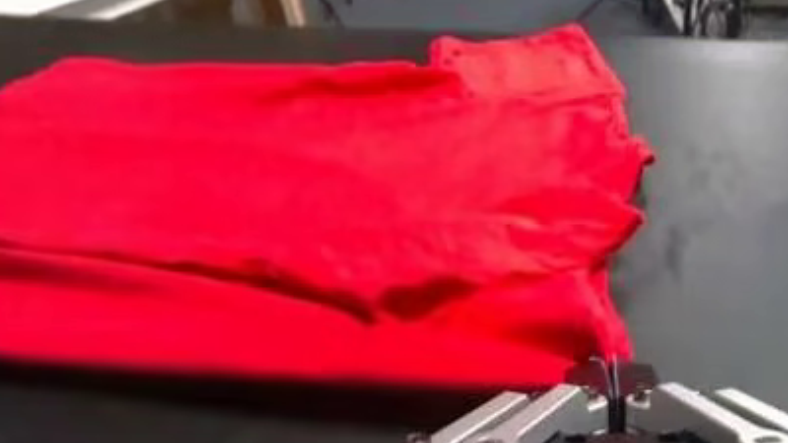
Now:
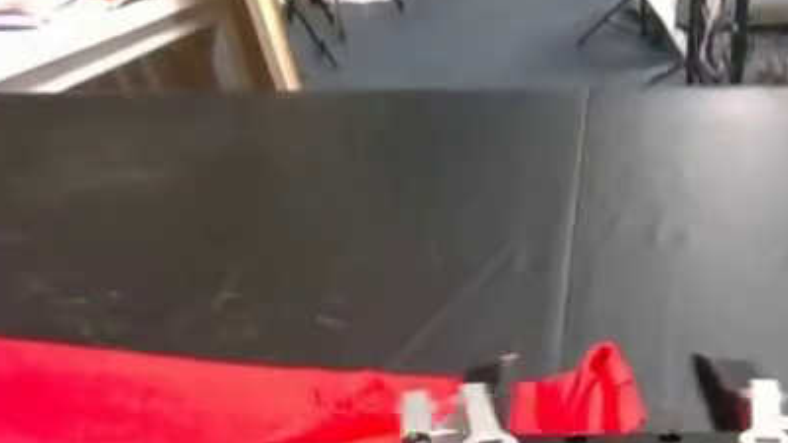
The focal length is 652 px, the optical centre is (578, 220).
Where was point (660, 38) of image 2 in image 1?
[661, 15]
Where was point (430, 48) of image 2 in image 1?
[435, 14]
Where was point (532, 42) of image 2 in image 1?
[536, 13]
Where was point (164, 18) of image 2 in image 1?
out of view
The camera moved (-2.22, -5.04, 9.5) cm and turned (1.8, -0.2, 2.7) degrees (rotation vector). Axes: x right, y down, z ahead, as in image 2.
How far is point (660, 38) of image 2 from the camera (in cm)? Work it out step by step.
Same point in image 1: (661, 15)
Lens distortion: small
With the camera's turn undone = (661, 15) rotated by (-1.8, 0.2, -2.7) degrees = (653, 34)
Disparity in x = 653 − 660 = -7 px, too small to triangulate
Depth by eye ≈ 332.7 cm
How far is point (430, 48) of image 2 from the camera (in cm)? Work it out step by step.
Same point in image 1: (435, 14)
Lens distortion: small
With the camera's turn undone = (435, 14) rotated by (-1.8, 0.2, -2.7) degrees = (430, 43)
Disparity in y = 43 − 48 = -5 px, too small to triangulate
Depth by eye ≈ 345.4 cm
